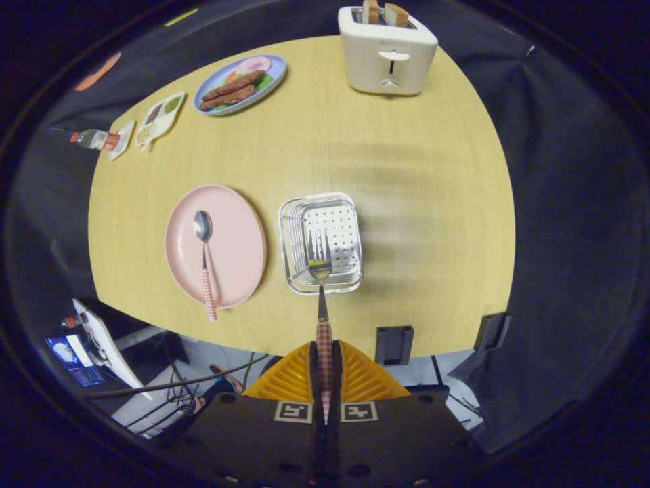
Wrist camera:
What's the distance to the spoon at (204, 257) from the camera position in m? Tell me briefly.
0.317 m, roughly.
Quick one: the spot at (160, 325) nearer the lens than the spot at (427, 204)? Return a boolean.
false
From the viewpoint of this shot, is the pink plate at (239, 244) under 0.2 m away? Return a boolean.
false
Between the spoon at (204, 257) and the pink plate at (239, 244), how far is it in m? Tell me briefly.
Close to 0.069 m.
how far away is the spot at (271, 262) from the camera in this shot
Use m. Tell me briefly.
It's 0.317 m away.
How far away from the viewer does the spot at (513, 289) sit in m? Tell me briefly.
I'd say 0.263 m.
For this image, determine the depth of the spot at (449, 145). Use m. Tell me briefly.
0.275 m from the camera.
